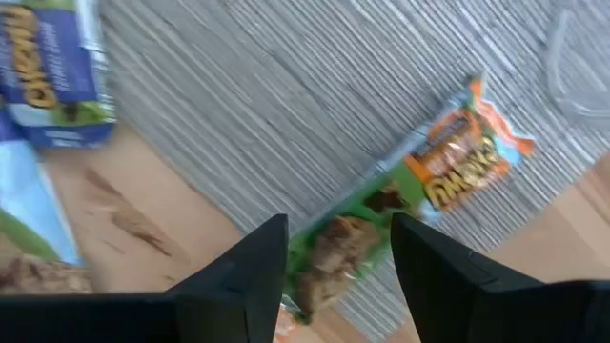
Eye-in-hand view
To get my fingers lined up with the green-and-orange bar at (419,181), which way and how far do I move sideways (meters)? Tell me briefly. It's 0.031 meters to the right.
What two moves in the plane perpendicular to the gripper's axis would put the TCP in line with the purple bar at (43,76) (meters)? Answer in a sentence. Move 0.106 meters to the left and 0.050 meters up to align with the purple bar at (43,76).
How deep is the green-and-orange bar at (419,181) relative to the fingertips, in the gripper's pointing direction (meters)? Tell me briefly. Approx. 0.012 meters.
What depth does the camera see the purple bar at (43,76) at (meters)? Tell me briefly. That's 0.109 meters.
